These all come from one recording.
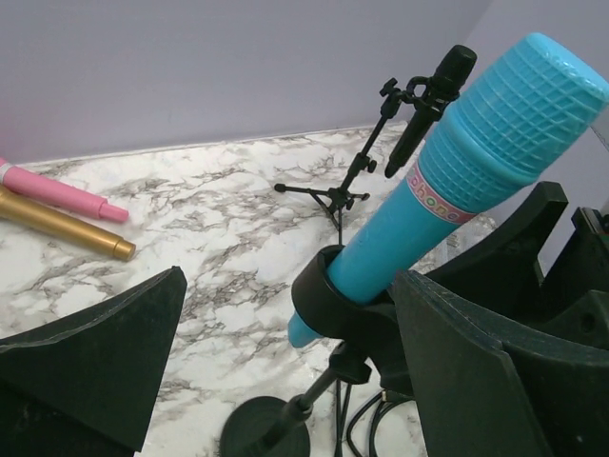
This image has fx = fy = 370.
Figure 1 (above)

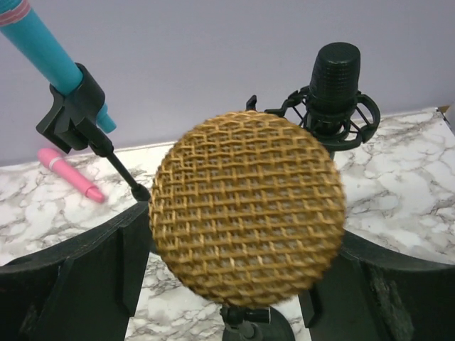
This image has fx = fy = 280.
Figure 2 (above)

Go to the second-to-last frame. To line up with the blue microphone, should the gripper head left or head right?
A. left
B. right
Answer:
B
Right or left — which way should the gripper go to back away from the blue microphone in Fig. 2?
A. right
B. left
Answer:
A
